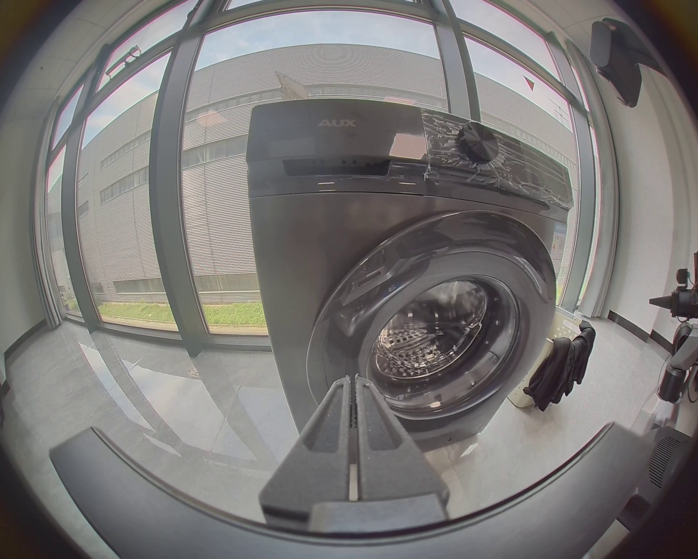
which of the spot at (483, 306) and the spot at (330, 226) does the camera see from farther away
spot at (483, 306)

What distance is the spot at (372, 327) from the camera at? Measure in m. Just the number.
0.240

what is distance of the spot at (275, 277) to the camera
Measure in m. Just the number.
0.231

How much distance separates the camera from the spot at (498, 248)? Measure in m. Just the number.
0.210

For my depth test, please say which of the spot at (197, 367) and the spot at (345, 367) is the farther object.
spot at (197, 367)

